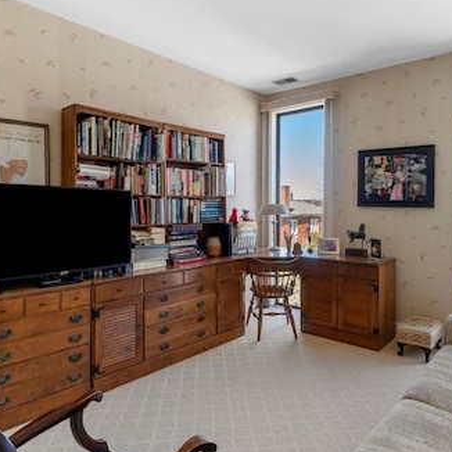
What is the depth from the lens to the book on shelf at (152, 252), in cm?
308.6
